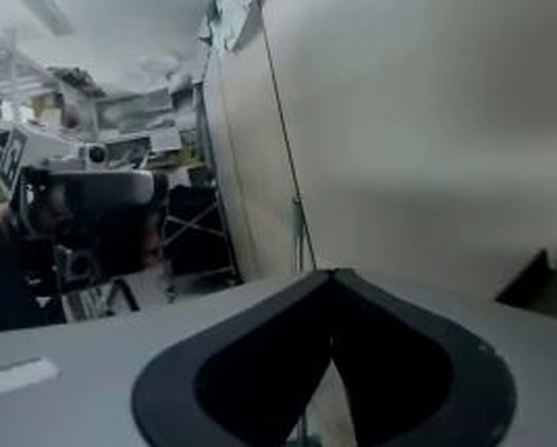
**Question:** Point (235, 117) is how far from the camera? Reply in plain English.
**Answer:** I'd estimate 1.18 m.

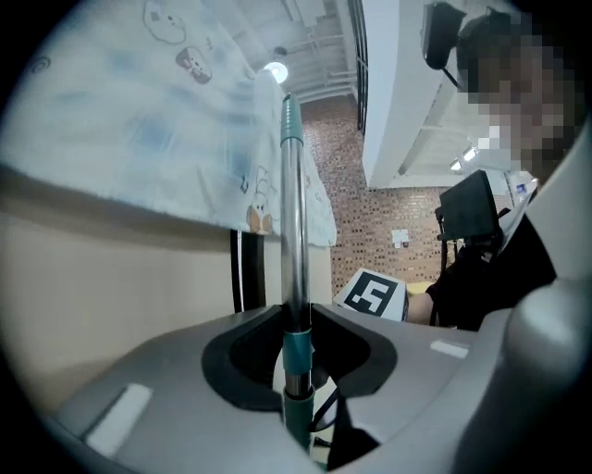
**Question:** Point (299, 251) is how far from the camera? Reply in plain English.
**Answer:** I'd estimate 0.10 m.

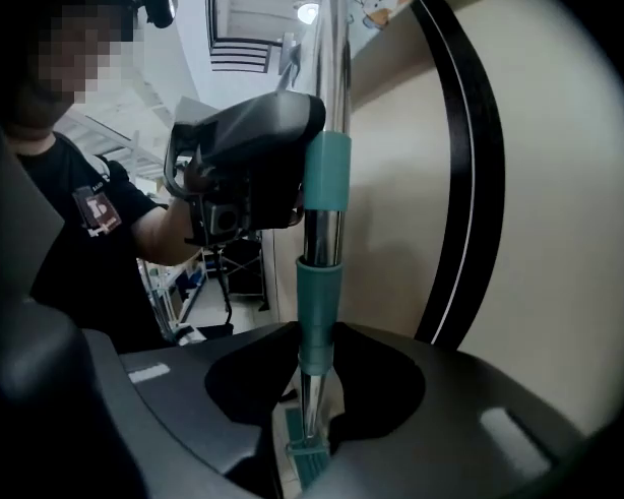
**Question:** Point (319, 335) is how far from the camera? Reply in plain English.
**Answer:** I'd estimate 0.09 m.

